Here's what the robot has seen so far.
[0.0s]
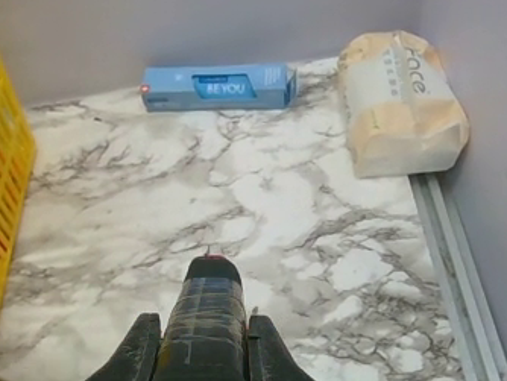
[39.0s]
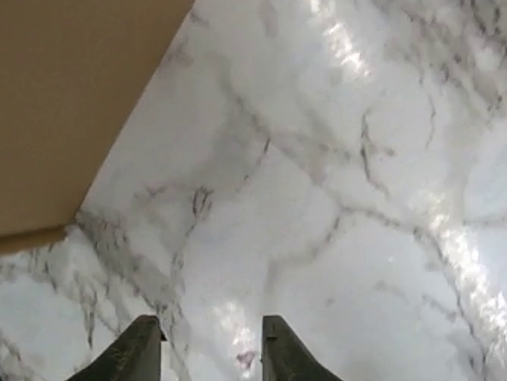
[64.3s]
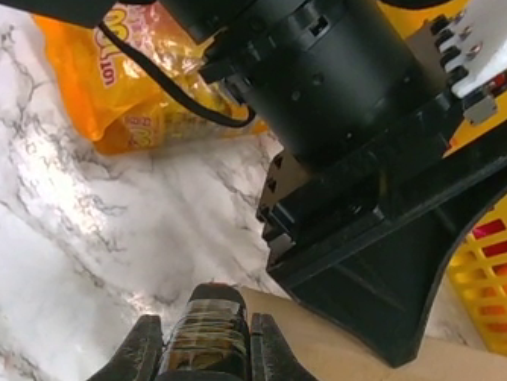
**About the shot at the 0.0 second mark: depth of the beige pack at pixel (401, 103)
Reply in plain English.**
Its depth is about 22.8 inches.

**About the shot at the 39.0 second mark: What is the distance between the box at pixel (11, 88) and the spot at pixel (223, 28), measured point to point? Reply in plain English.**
It comes to 4.1 inches.

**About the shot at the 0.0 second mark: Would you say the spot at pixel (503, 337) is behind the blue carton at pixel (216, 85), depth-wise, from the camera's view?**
Nope.

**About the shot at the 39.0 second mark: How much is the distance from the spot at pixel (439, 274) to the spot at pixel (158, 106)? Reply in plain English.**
Approximately 5.2 inches.

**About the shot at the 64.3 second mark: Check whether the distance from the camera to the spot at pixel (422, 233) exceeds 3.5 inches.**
Yep.

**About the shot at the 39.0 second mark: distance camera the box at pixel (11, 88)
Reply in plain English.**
Approximately 6.6 inches.

